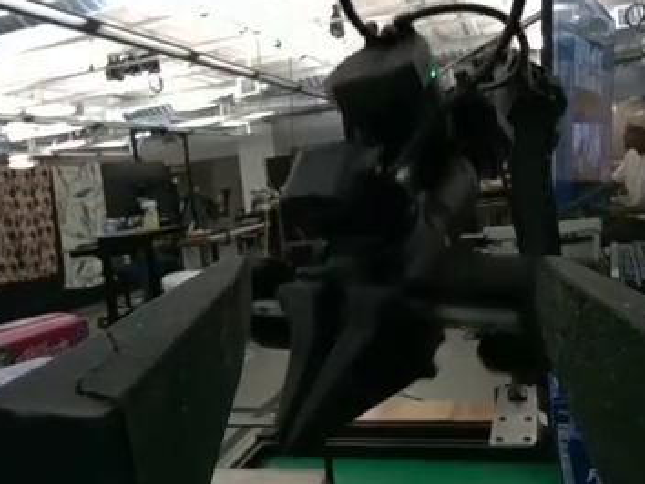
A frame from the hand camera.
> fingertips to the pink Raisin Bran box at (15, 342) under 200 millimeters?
No
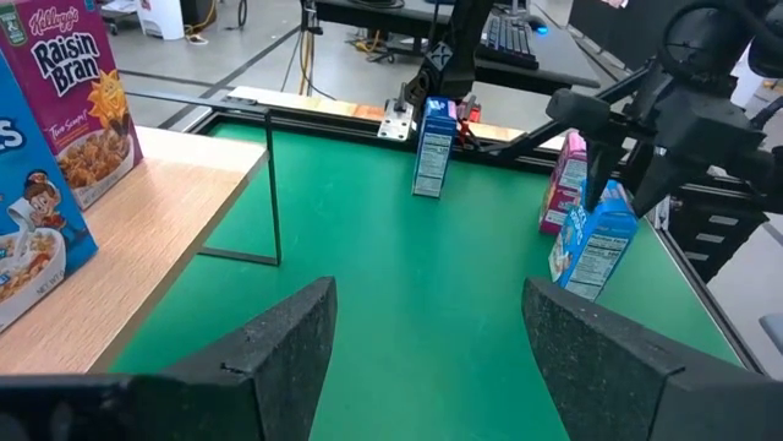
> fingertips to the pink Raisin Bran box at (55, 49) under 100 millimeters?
No
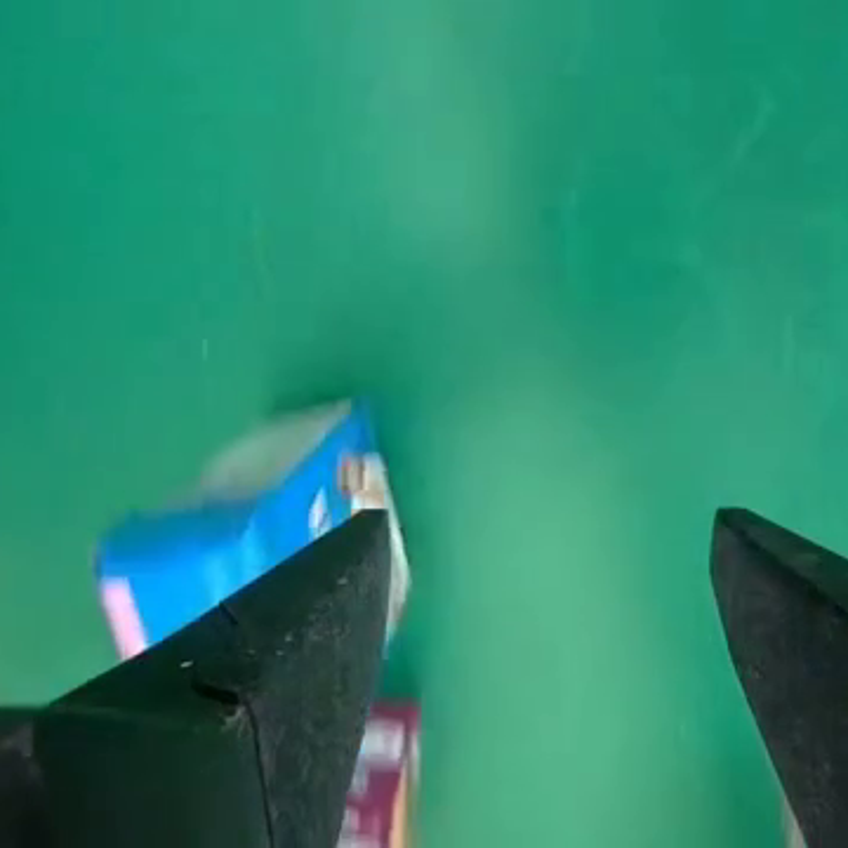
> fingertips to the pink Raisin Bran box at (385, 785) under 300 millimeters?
Yes
